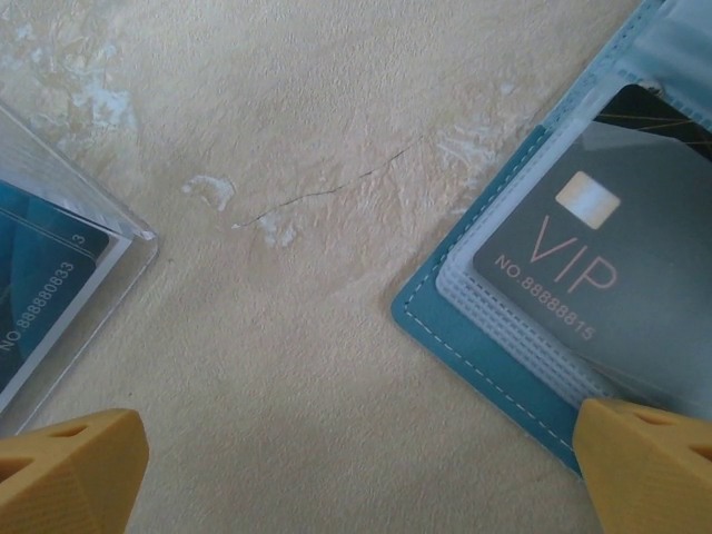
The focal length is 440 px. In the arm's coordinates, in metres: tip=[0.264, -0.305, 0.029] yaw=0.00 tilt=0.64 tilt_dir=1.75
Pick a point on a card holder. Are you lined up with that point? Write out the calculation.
Card holder: at (520, 366)
Going straight down, the gripper lands at: (361, 412)
Offset right in the image ~ 0.036 m
Offset up in the image ~ 0.012 m
Image right, in the arm's axes = (cos(yaw), sin(yaw)) = (cos(0.00), sin(0.00)) = (1.000, 0.000)
Image up, in the arm's axes = (-sin(yaw), cos(yaw)) = (0.000, 1.000)
Move = offset right * image right + offset up * image up = 0.036 * (1.000, 0.000) + 0.012 * (0.000, 1.000) = (0.036, 0.012) m
New position = tip + move = (0.264, -0.305) + (0.036, 0.012) = (0.300, -0.293) m
Distance to move = sqrt(0.036**2 + 0.012**2) = 0.038 m
Lined up (within 0.02 m)? 0.038 >= 0.02, so no
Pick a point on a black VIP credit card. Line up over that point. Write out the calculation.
Black VIP credit card: at (602, 255)
Going straight down, the gripper lands at: (361, 412)
Offset right in the image ~ 0.054 m
Offset up in the image ~ 0.036 m
Image right, in the arm's axes = (cos(yaw), sin(yaw)) = (cos(0.00), sin(0.00)) = (1.000, 0.000)
Image up, in the arm's axes = (-sin(yaw), cos(yaw)) = (0.000, 1.000)
Move = offset right * image right + offset up * image up = 0.054 * (1.000, 0.000) + 0.036 * (0.000, 1.000) = (0.054, 0.036) m
New position = tip + move = (0.264, -0.305) + (0.054, 0.036) = (0.318, -0.269) m
Distance to move = sqrt(0.054**2 + 0.036**2) = 0.065 m
Already lined up (within 0.02 m)? 0.065 >= 0.02, so no
